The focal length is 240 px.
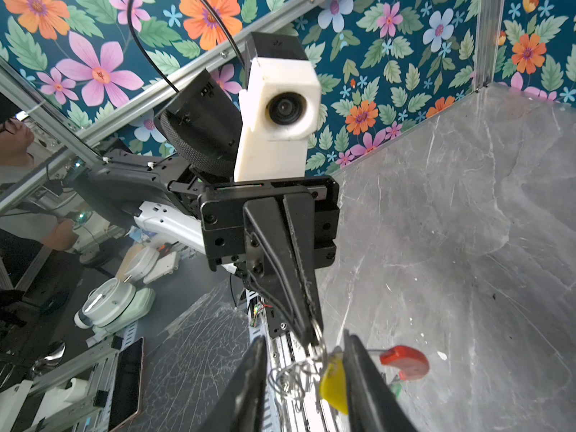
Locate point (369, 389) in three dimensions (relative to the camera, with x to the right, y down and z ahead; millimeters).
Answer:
(22, 44, 66)

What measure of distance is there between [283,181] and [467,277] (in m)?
0.403

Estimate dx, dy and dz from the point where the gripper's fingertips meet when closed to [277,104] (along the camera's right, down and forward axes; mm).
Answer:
(-11, -102, 30)

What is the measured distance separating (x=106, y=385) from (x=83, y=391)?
0.245 ft

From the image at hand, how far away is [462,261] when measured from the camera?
1.368ft

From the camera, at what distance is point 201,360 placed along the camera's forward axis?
53.8 centimetres

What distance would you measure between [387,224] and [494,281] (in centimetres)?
20.8

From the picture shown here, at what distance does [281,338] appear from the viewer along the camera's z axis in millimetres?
492

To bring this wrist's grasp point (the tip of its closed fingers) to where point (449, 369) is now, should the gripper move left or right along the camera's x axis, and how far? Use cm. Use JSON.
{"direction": "right", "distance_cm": 23.0}

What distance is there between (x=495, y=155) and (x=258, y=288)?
2.027 ft

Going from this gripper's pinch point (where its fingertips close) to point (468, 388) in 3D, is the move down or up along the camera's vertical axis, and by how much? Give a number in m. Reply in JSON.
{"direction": "down", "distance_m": 0.176}

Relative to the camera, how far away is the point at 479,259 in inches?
15.97

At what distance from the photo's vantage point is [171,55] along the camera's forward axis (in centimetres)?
52.3

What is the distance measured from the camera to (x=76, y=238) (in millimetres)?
1147

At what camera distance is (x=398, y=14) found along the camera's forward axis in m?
0.558

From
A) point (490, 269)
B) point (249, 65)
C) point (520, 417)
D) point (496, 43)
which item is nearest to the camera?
point (249, 65)

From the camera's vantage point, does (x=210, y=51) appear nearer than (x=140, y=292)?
Yes

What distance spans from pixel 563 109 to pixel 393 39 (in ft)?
1.355

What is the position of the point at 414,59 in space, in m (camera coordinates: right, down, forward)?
(0.345, -0.401, 0.627)

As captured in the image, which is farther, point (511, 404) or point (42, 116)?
point (42, 116)

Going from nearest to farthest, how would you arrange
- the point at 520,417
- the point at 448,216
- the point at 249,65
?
the point at 249,65
the point at 520,417
the point at 448,216

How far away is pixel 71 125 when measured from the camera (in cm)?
55.5

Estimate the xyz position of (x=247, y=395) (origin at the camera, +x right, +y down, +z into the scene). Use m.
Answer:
(-0.010, 0.045, 0.068)

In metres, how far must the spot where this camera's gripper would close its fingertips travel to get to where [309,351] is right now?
0.032

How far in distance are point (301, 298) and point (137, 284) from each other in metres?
0.798

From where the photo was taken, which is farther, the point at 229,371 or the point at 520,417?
the point at 229,371

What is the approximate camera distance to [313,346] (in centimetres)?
11.8
